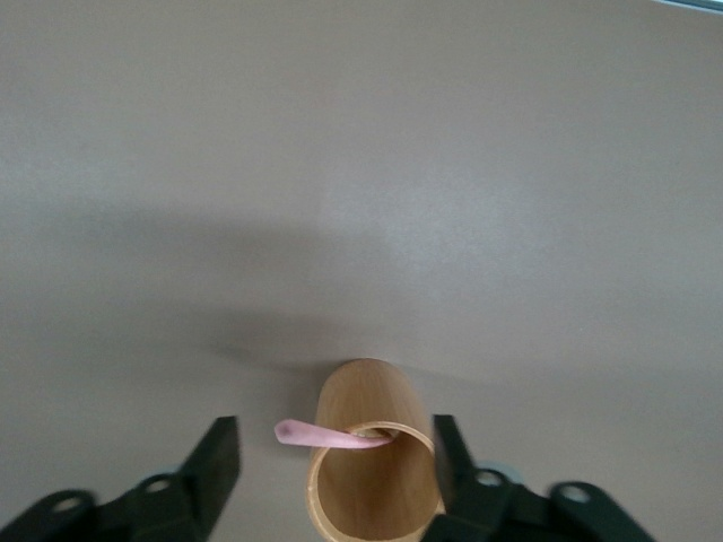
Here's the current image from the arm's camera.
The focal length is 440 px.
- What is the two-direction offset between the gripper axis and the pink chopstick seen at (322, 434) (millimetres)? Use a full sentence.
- Aligning the claw with the pink chopstick seen at (322, 434) in the gripper's own frame takes 10 millimetres left and 28 millimetres down.
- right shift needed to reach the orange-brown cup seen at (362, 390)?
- Yes
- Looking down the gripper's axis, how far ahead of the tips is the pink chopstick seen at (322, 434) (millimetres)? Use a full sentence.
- The axial distance from the jaws to the pink chopstick seen at (322, 434) is 54 millimetres.
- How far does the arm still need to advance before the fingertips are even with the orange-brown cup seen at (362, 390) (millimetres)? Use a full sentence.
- Measured along the approach axis, the fingertips are short of the orange-brown cup seen at (362, 390) by 126 millimetres.
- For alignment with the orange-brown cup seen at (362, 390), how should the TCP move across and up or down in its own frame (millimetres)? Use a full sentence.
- Aligning the claw with the orange-brown cup seen at (362, 390) in the gripper's own frame takes 10 millimetres right and 34 millimetres down.
